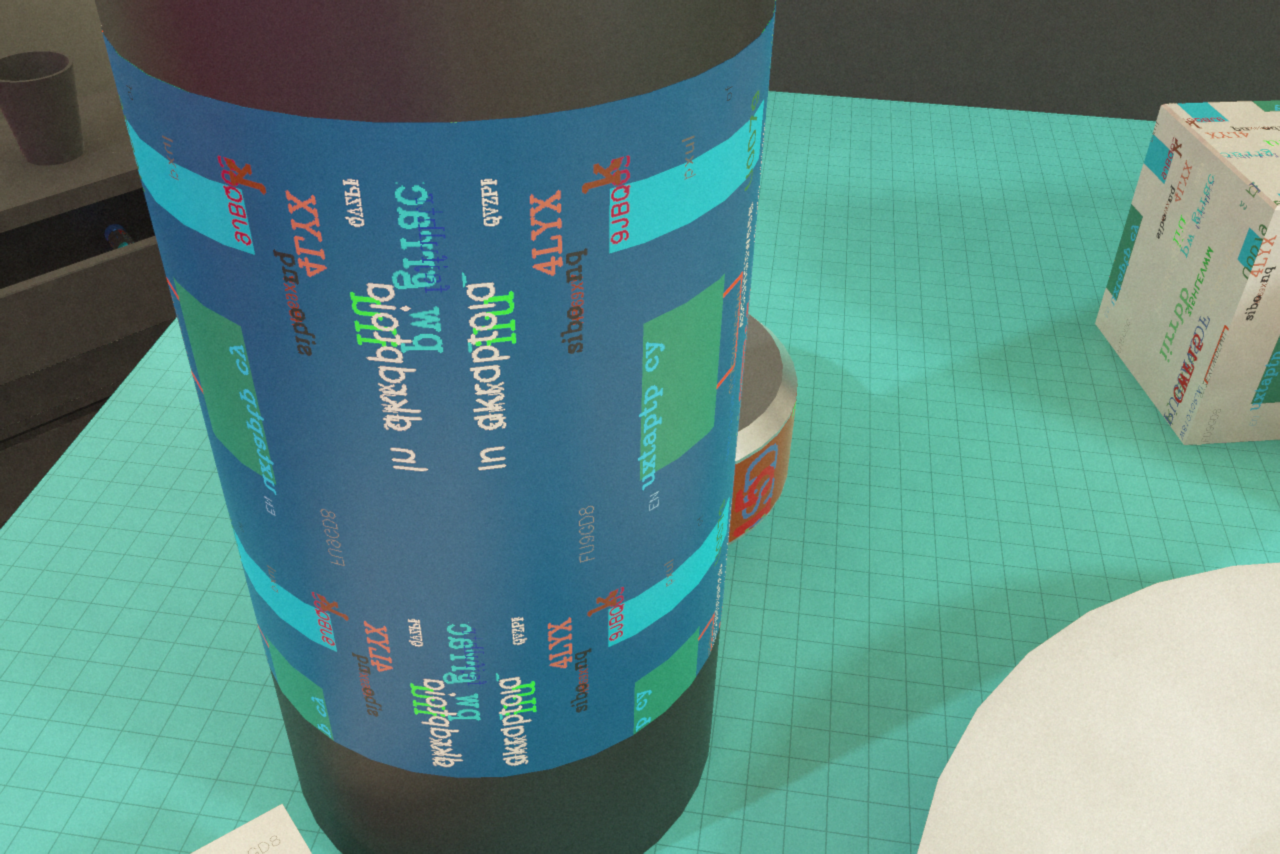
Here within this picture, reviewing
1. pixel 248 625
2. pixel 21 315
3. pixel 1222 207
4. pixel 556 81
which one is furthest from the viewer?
pixel 21 315

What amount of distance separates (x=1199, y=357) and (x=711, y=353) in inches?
8.23

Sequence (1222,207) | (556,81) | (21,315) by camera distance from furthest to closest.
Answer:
(21,315)
(1222,207)
(556,81)

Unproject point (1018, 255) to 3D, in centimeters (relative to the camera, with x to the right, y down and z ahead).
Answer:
(13.1, -5.9, 41.6)

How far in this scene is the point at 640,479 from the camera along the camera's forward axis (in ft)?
0.56

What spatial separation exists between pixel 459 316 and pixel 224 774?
5.78 inches

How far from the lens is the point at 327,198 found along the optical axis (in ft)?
0.44

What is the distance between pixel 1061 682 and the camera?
0.789 ft

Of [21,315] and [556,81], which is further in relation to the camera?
[21,315]

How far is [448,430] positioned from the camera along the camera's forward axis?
0.503 feet

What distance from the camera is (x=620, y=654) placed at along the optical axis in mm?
191

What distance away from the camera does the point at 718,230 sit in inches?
6.19

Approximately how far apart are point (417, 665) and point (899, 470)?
0.18 m

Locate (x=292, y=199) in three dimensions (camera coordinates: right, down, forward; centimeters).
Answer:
(-3.9, -2.6, 13.5)

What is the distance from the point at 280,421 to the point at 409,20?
61mm

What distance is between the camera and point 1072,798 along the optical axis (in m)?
0.23

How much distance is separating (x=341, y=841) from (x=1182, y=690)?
0.561ft

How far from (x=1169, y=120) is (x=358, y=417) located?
269 mm

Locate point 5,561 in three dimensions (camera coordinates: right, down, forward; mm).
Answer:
(-154, 33, 292)

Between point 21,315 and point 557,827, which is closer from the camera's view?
point 557,827

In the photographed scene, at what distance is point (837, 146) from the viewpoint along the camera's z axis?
48.1cm

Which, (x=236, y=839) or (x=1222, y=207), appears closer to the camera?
(x=236, y=839)

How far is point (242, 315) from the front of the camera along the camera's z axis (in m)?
0.15
